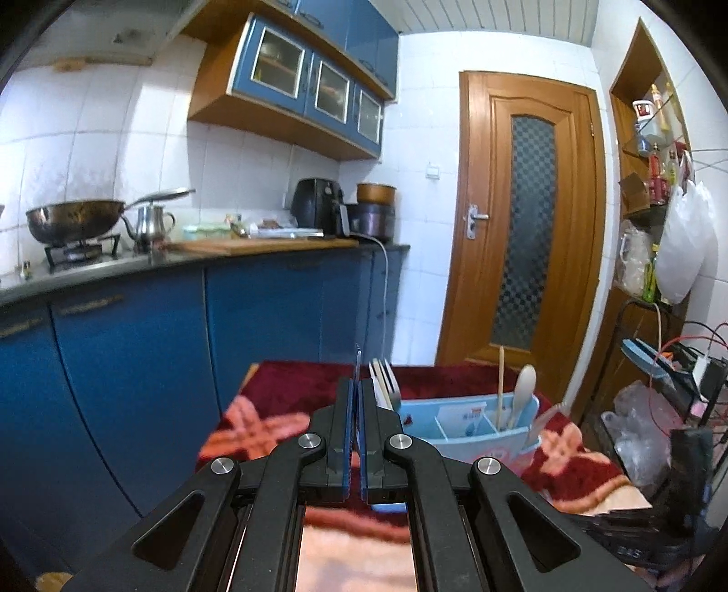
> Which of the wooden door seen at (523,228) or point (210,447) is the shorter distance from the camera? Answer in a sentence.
Between point (210,447) and the wooden door seen at (523,228), the nearer to the camera turns out to be point (210,447).
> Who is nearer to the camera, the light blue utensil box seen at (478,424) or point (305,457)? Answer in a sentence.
In the depth comparison of the light blue utensil box seen at (478,424) and point (305,457), the closer one is point (305,457).
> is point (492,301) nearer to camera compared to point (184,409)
no
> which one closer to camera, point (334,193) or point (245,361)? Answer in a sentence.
Between point (334,193) and point (245,361), the one that comes first in depth is point (245,361).
